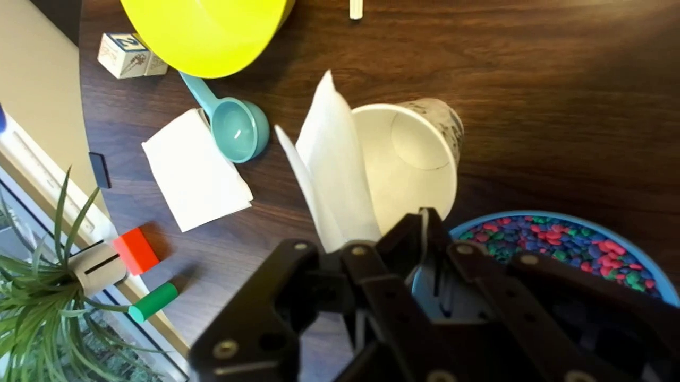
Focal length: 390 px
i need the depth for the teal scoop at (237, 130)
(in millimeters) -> 390 millimeters
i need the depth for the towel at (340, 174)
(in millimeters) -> 177 millimeters
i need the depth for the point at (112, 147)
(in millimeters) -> 516 millimeters
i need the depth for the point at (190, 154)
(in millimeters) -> 441 millimeters
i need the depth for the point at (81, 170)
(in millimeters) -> 954 millimeters
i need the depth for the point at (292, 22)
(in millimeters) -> 346 millimeters
